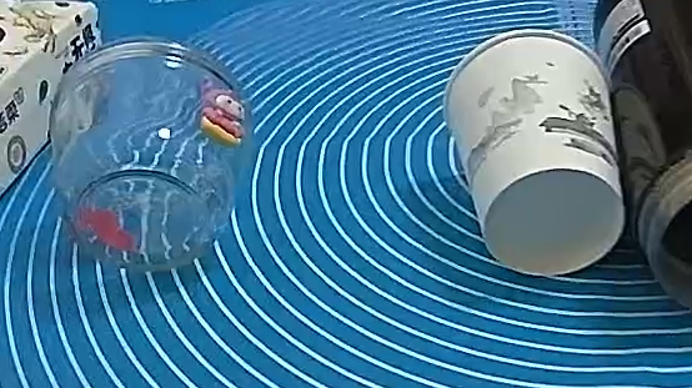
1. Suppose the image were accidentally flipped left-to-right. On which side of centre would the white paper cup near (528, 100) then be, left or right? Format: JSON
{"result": "left"}
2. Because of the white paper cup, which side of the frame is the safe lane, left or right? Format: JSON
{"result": "left"}
